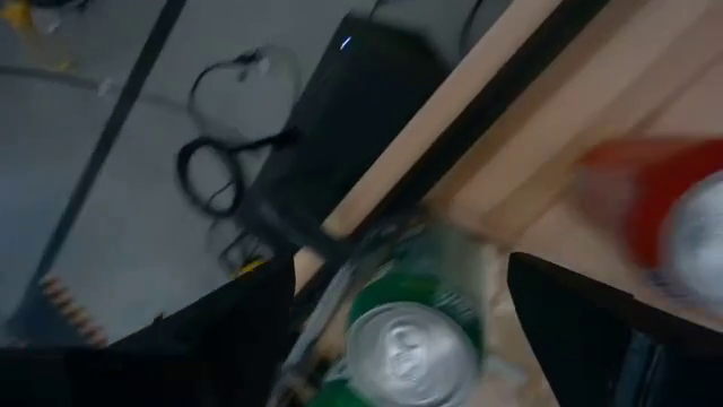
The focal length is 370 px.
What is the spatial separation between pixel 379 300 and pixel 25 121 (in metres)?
2.17

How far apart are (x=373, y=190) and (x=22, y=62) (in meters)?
2.07

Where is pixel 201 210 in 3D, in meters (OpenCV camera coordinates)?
(-0.626, 0.015, 1.405)

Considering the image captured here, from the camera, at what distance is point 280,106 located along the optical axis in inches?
47.65

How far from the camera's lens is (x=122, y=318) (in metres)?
1.69

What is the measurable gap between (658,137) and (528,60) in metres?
0.09

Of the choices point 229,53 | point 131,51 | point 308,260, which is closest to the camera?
point 308,260

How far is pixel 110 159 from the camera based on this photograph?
151.8cm

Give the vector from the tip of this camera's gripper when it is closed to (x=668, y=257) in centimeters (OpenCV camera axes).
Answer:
(9.2, -0.2, 1.2)

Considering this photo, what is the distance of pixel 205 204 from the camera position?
1.39 meters

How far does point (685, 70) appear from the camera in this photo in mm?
205

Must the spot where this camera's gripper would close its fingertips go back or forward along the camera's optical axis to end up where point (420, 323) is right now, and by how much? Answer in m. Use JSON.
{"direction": "forward", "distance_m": 0.037}

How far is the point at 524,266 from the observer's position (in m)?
0.10

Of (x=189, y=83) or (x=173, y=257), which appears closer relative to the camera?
(x=189, y=83)

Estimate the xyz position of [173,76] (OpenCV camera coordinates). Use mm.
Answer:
(-702, -480, 1335)

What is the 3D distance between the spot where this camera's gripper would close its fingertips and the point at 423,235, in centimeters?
11.8

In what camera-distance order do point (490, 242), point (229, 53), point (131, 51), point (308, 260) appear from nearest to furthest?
1. point (490, 242)
2. point (308, 260)
3. point (229, 53)
4. point (131, 51)

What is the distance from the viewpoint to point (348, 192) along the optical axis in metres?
0.27

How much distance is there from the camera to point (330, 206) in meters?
0.28

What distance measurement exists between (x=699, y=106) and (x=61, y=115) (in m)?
2.04

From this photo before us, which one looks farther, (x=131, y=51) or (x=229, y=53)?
(x=131, y=51)

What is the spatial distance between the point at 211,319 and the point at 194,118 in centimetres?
144.4

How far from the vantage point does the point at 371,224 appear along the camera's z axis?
26.7cm

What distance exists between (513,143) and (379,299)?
14.8 centimetres

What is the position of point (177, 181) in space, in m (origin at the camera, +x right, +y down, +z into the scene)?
(-0.726, -0.099, 1.419)

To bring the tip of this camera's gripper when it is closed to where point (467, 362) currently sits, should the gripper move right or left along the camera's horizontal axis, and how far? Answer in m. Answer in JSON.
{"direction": "right", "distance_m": 0.031}

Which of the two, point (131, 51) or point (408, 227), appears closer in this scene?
point (408, 227)
